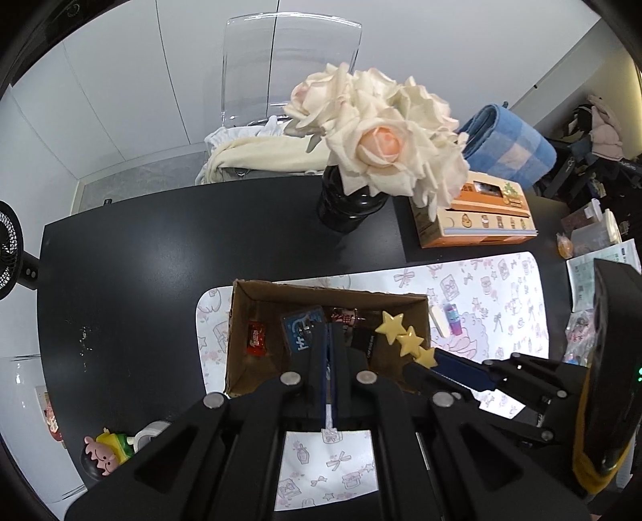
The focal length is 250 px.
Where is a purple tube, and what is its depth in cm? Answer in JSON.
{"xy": [451, 310], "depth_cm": 38.1}
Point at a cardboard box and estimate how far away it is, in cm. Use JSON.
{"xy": [491, 212], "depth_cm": 39.3}
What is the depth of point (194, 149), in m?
1.097
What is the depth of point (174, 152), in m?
1.062
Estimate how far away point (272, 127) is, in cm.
72.3
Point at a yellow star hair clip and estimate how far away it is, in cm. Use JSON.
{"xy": [391, 328], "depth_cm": 16.0}
